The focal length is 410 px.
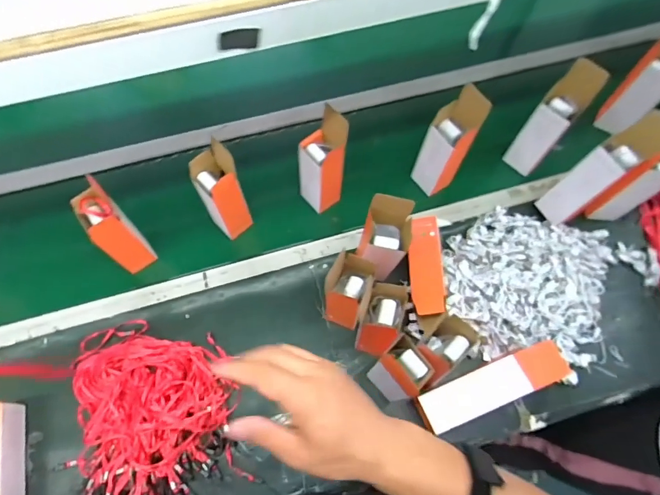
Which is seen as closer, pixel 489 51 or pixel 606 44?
pixel 606 44

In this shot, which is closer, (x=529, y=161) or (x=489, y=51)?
(x=529, y=161)

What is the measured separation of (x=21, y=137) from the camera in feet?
3.67

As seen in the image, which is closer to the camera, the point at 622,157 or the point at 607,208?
the point at 622,157

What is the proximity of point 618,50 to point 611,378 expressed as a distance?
2.756 ft

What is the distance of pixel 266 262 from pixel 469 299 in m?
0.41

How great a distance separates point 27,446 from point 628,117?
1358 mm

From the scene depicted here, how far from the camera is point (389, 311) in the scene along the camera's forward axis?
0.63m

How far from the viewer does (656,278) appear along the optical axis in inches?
33.04

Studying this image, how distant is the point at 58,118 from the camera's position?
111.6cm

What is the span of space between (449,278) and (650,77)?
595 mm

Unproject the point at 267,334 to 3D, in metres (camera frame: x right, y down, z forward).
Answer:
(-0.126, 0.175, 0.817)

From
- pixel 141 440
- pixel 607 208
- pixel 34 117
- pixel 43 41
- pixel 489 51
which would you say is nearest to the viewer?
pixel 43 41

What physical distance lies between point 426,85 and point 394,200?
0.48 meters

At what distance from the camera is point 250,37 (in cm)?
38.0

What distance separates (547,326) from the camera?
74.4 cm

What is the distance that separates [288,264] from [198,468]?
0.40 m

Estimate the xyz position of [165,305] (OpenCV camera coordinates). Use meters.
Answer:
(-0.326, 0.115, 0.802)

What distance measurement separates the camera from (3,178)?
36.61 inches

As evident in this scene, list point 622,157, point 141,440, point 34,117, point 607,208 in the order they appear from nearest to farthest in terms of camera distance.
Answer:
point 141,440
point 622,157
point 607,208
point 34,117

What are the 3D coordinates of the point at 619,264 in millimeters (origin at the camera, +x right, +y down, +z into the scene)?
(598, 35, 872)

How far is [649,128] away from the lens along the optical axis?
698 millimetres

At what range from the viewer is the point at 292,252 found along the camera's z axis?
862mm
